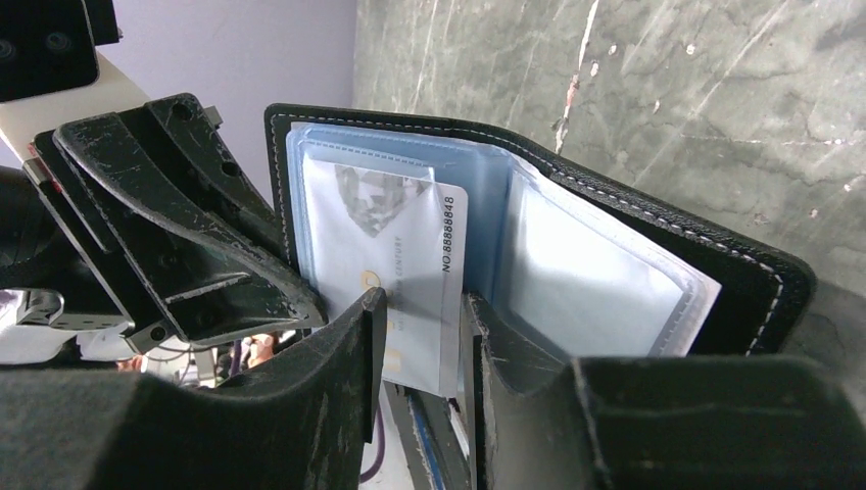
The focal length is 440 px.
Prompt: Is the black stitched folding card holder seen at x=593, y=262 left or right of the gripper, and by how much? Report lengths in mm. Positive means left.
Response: -44

